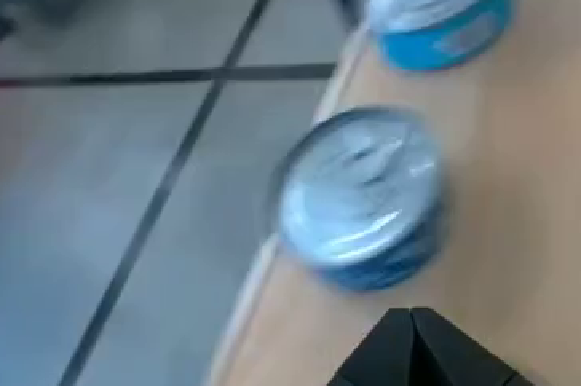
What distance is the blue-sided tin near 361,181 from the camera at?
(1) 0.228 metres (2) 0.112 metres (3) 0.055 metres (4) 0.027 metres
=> (1) 0.228 metres
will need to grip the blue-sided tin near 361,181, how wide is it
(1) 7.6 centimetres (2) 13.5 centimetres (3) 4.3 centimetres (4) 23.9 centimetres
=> (1) 7.6 centimetres
